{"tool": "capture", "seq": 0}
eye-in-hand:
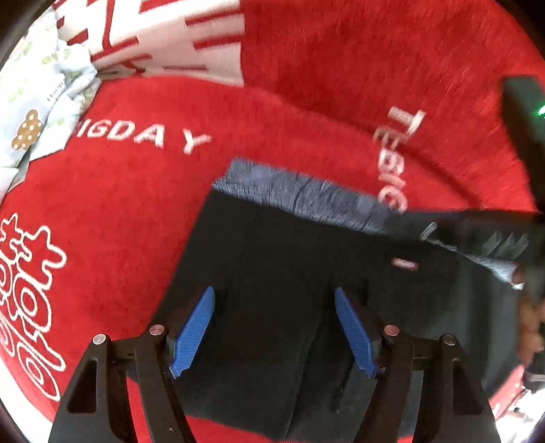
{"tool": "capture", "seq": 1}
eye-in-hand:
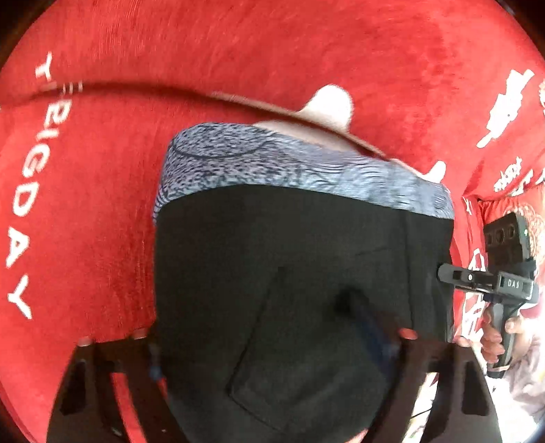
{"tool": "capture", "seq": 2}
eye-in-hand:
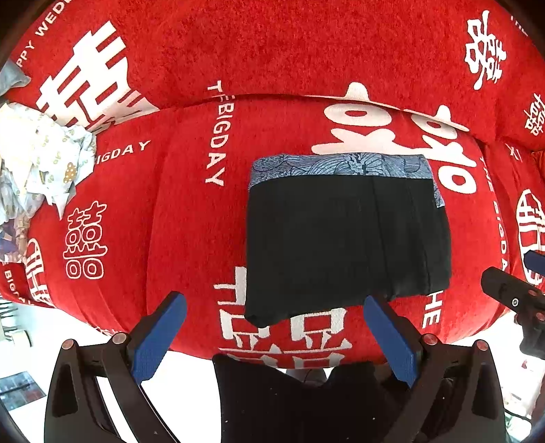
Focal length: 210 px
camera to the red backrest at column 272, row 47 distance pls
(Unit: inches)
about 9.8 inches

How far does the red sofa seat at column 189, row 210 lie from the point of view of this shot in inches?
about 12.9 inches

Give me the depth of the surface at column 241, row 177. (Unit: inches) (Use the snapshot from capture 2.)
about 12.7 inches

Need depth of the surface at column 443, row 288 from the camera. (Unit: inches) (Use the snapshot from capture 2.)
about 7.8 inches

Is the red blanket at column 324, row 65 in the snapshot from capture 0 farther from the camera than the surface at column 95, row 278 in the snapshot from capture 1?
yes

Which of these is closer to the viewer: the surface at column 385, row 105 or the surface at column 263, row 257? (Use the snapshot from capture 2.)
the surface at column 263, row 257

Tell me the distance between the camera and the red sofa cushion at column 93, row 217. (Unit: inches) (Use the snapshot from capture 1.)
about 4.1 inches

